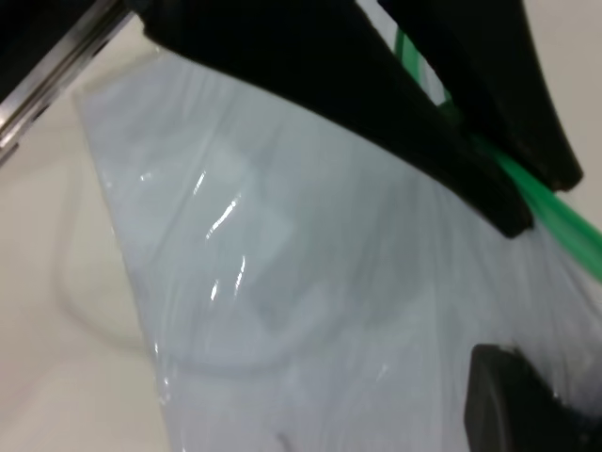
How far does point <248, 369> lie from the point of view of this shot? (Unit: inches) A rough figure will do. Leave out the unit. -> 10
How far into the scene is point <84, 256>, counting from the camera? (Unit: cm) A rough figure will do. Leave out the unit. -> 31
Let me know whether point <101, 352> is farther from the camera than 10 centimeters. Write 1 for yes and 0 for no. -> 1
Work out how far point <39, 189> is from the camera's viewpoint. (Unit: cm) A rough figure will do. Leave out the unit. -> 33
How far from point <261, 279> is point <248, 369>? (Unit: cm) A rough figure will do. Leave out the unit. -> 4
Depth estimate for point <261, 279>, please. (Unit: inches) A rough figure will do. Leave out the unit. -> 10
